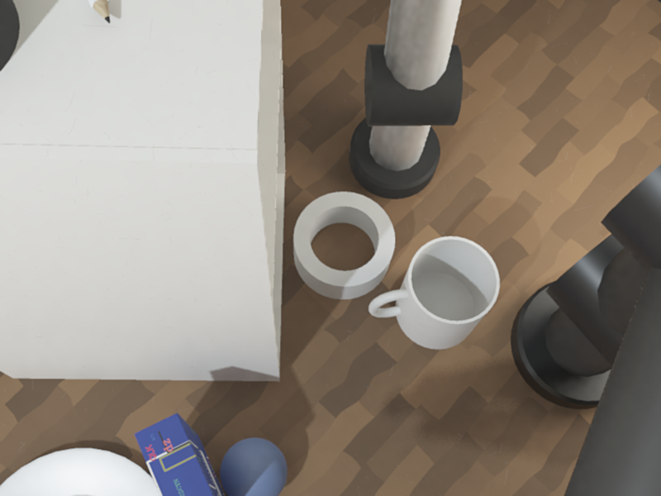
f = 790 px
[request] which is deeper the mug near (444, 291) or the ball near (254, 469)
[reply] the mug
[request] which is deeper the surface at (411, 298) or the surface at (288, 199)
[reply] the surface at (288, 199)
[request] which is deeper the surface at (331, 203) or the surface at (237, 360)
[reply] the surface at (331, 203)
[request] which is deeper the surface at (331, 217) or the surface at (126, 364)
[reply] the surface at (331, 217)
[request] So how far away from us is the surface at (482, 402) in this picture? (Unit: millimeters)
[reply] 854 mm
